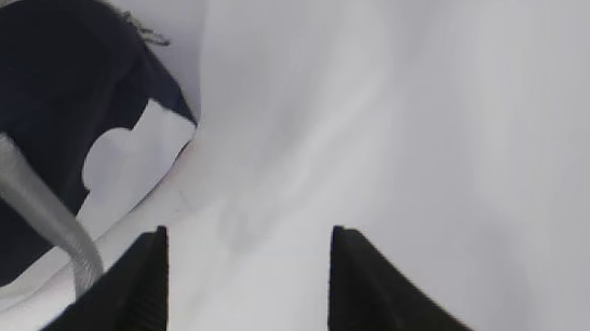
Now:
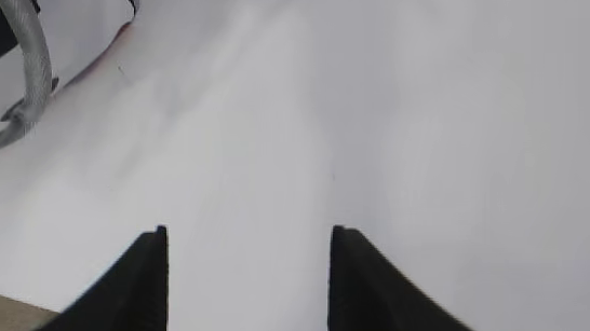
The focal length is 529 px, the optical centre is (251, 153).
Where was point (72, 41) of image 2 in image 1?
[127, 192]
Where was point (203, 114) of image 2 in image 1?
[274, 249]
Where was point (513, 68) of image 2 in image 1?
out of view
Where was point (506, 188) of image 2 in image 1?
out of view
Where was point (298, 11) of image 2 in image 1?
[386, 123]
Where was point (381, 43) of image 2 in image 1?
[490, 166]
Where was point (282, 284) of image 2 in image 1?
out of view
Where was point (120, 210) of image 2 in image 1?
out of view
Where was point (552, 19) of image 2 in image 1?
out of view
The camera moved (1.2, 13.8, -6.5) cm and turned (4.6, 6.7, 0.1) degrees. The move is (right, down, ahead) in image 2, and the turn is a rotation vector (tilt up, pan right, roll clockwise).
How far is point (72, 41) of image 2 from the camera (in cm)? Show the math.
In image 1: (127, 192)
Lens distortion: small
Without the rotation = (127, 192) rotated by (-4.6, -6.7, -0.1) degrees = (58, 238)
Parallax in y = 238 - 41 = 197 px
Pixels from centre = 238 - 153 = 85 px
Depth = (focal length × move down - pixels from centre × move ahead) / parallax = (529 × 13.8 - 85 × (-6.5)) / 197 = (7300.2 - (-552.5)) / 197 = 7852.7 / 197 = 39.9 cm
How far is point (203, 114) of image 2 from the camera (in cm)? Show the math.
In image 1: (274, 249)
Lens distortion: small
Without the rotation = (274, 249) rotated by (-4.6, -6.7, -0.1) degrees = (212, 294)
Parallax in y = 294 - 114 = 180 px
Pixels from centre = 294 - 153 = 141 px
Depth = (focal length × move down - pixels from centre × move ahead) / parallax = (529 × 13.8 - 141 × (-6.5)) / 180 = (7300.2 - (-916.5)) / 180 = 8216.7 / 180 = 45.6 cm
